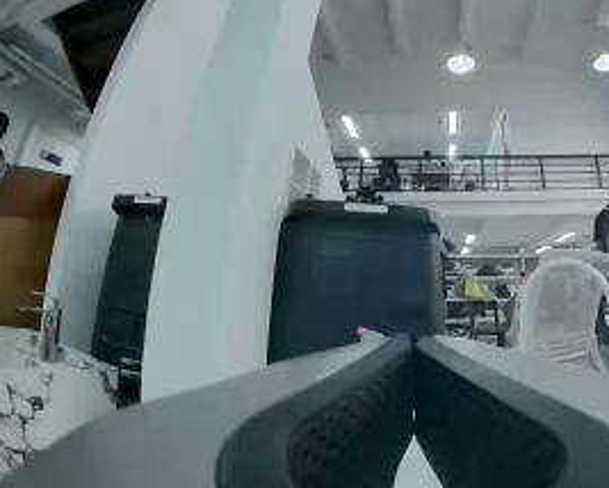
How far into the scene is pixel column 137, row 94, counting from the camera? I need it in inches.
61.3in, roughly.
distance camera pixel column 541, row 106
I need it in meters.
I'd estimate 5.327m.
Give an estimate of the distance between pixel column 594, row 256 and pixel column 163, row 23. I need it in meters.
I get 2.180m.
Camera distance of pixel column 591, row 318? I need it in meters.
About 0.892m from the camera.
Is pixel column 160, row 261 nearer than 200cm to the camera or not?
yes
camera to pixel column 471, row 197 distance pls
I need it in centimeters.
About 603.2cm.
